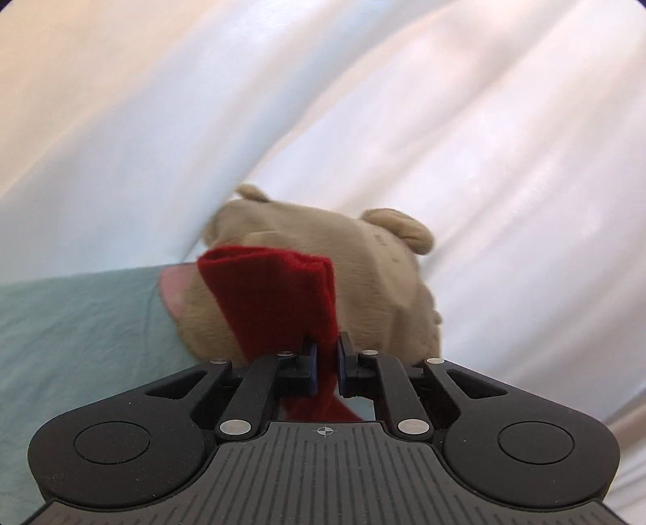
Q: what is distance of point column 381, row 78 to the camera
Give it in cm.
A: I'd say 29.8 cm.
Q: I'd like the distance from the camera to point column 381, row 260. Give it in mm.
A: Roughly 317 mm.
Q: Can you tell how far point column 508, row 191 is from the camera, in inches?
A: Approximately 13.4 in.
